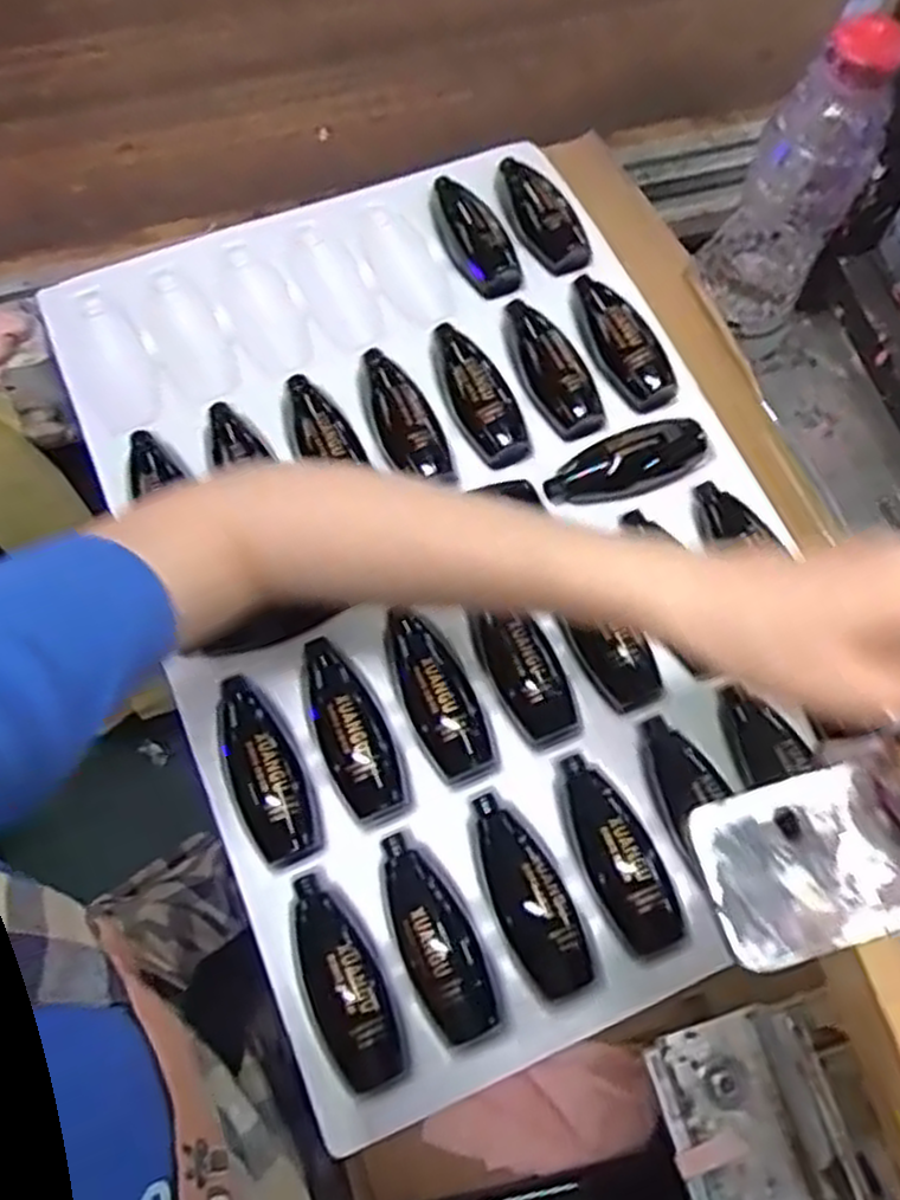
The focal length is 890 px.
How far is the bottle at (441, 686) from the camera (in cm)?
47.8
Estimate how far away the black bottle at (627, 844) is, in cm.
44.8
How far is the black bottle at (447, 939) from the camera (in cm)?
43.7
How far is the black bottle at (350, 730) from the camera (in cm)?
47.1
